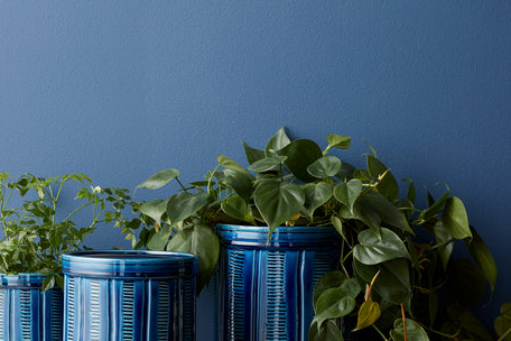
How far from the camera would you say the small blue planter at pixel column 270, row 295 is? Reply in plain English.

The small blue planter at pixel column 270, row 295 lies at roughly 1.32 m from the camera.

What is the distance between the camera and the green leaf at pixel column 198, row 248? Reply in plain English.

The green leaf at pixel column 198, row 248 sits 1.34 m from the camera.

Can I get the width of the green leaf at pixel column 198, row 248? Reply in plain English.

Measured across, the green leaf at pixel column 198, row 248 comes to 0.07 m.

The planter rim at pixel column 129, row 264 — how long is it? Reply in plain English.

In real life, the planter rim at pixel column 129, row 264 is about 0.17 m long.

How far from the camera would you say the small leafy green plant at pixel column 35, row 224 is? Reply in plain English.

The distance from the camera to the small leafy green plant at pixel column 35, row 224 comes out to 1.48 m.

